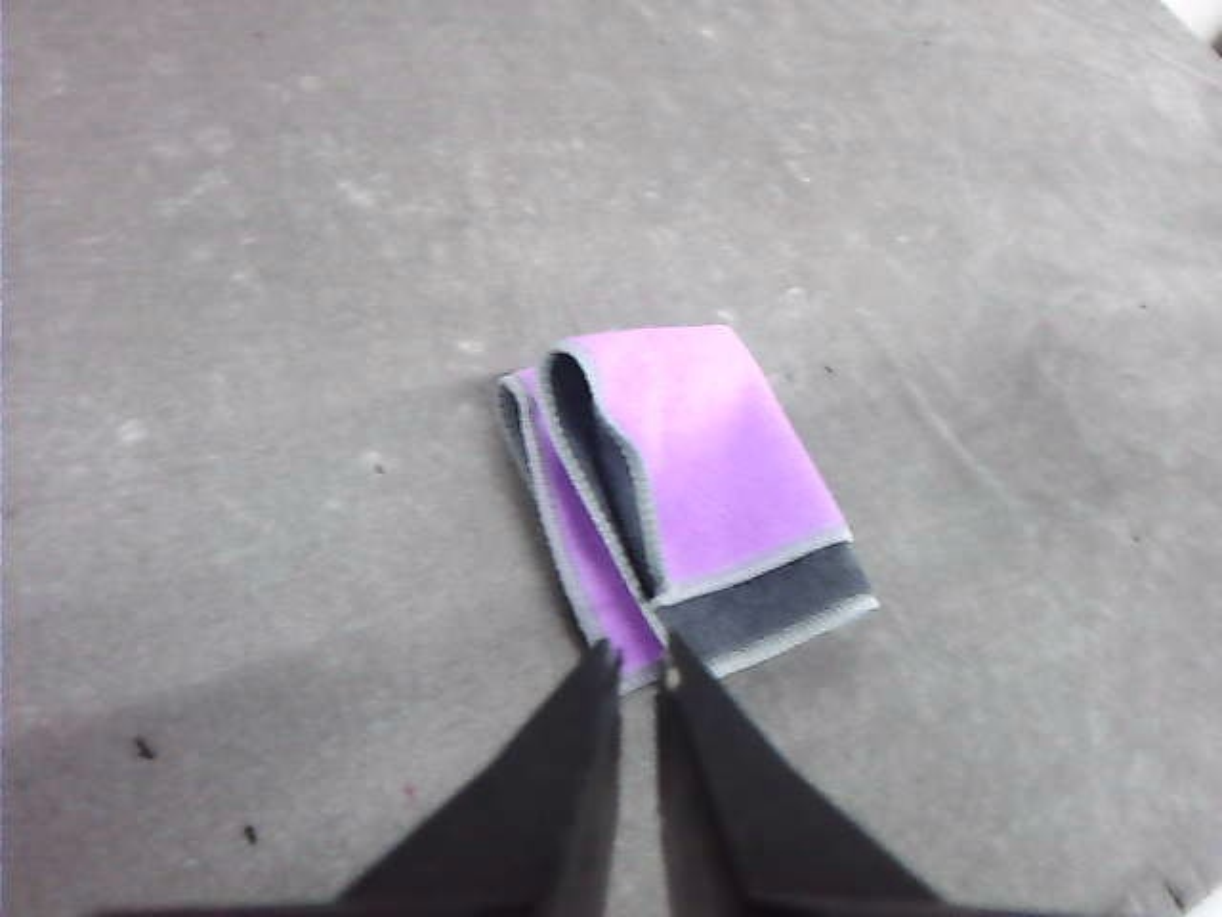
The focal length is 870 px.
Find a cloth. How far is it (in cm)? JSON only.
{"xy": [694, 520], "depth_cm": 32.6}
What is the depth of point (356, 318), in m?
0.35
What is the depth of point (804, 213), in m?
0.48
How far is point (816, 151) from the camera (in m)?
0.51
